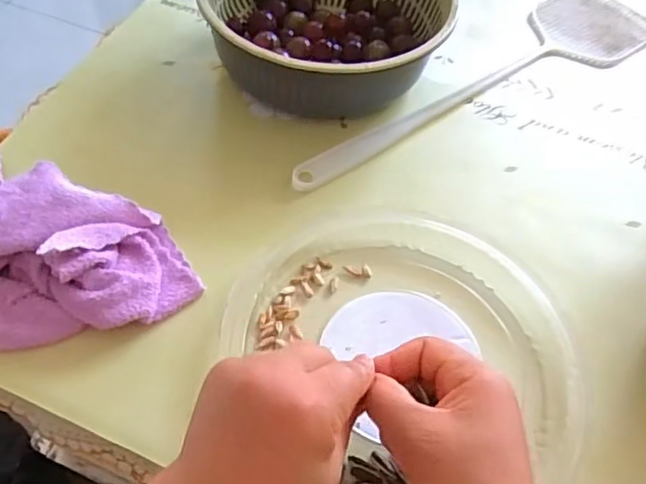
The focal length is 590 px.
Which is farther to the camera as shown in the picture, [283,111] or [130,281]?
[283,111]

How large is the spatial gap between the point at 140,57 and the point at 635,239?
465mm

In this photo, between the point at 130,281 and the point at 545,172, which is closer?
the point at 130,281

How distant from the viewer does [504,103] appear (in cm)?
56.1

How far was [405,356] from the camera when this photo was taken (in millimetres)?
326

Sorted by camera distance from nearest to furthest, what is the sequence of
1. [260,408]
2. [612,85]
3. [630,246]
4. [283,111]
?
[260,408], [630,246], [283,111], [612,85]

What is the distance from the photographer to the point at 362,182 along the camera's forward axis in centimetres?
48.9

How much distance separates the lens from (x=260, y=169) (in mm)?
483

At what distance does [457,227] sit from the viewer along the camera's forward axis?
1.517 feet

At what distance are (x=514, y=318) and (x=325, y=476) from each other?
0.718ft

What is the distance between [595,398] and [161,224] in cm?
32.0

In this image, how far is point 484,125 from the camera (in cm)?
54.2

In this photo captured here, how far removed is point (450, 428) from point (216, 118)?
1.124 feet

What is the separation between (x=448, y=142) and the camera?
0.526 meters

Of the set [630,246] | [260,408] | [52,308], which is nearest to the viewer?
[260,408]

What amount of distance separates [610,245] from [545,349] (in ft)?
0.409

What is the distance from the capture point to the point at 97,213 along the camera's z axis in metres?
0.392

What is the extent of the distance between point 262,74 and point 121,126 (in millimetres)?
134

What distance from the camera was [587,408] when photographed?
0.379m

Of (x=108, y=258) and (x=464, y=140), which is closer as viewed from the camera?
(x=108, y=258)

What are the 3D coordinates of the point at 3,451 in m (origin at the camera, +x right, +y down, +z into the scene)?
(-0.366, 0.240, 0.652)

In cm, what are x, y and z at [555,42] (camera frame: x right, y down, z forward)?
(23.8, -20.6, 61.5)

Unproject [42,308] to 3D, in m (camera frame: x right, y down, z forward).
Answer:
(-0.184, 0.044, 0.377)
